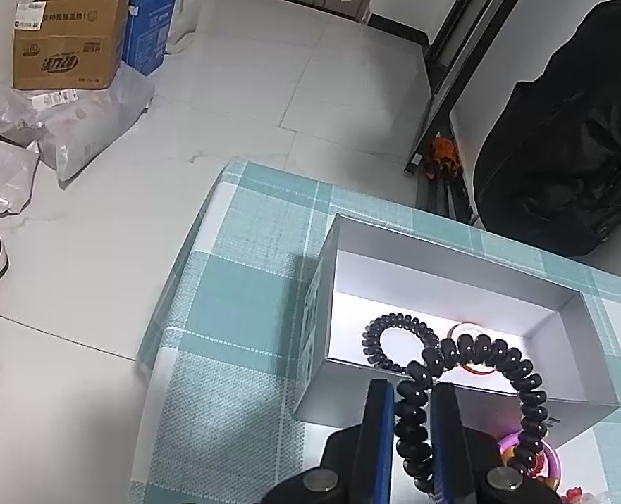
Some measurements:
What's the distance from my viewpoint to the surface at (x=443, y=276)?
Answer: 26.4cm
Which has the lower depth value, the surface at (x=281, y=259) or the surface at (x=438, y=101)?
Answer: the surface at (x=281, y=259)
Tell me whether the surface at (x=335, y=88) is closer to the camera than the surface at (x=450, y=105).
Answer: no
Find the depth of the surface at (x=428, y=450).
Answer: 10.7cm
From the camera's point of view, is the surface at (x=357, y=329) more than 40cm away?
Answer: no
